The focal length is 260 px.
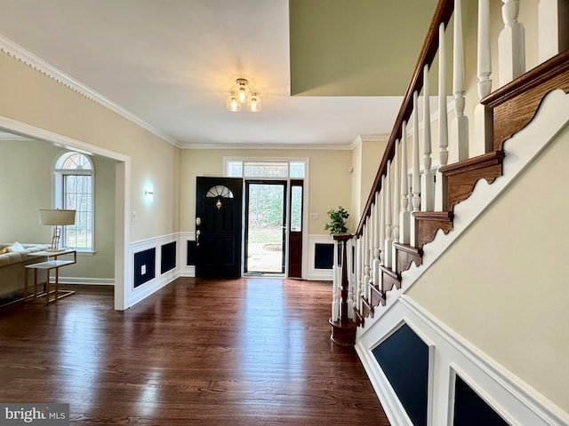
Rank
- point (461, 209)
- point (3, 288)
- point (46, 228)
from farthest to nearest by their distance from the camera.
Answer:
point (46, 228) → point (3, 288) → point (461, 209)

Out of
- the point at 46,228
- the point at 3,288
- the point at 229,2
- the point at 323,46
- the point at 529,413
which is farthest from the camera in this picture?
the point at 46,228

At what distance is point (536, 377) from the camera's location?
0.68 m

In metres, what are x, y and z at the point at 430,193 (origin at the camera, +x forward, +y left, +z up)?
(1.22, -0.69, 0.09)

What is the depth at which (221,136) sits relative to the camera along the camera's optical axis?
4.37 m

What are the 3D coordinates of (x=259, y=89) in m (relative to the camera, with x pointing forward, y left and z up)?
(2.62, 0.26, 1.26)

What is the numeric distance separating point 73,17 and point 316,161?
3805mm

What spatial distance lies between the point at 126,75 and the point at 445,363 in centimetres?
317

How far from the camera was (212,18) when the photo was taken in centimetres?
169

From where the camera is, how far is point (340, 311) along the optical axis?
8.52ft

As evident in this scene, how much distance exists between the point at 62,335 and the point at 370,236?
321 cm

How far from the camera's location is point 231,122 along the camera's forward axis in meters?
3.67

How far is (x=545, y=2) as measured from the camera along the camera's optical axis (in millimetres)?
688

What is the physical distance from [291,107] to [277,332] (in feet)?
8.40

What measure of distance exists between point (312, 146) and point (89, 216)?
13.7 ft

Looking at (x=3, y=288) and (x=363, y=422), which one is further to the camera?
(x=3, y=288)

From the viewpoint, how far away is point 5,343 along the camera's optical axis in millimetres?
2480

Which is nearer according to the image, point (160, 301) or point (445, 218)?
point (445, 218)

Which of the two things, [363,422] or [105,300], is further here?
[105,300]

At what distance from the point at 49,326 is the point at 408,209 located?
381 centimetres

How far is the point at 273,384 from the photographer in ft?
6.53

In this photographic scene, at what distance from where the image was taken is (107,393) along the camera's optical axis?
1.86 metres

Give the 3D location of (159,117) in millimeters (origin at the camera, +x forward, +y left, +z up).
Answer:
(3523, 1698, 1299)
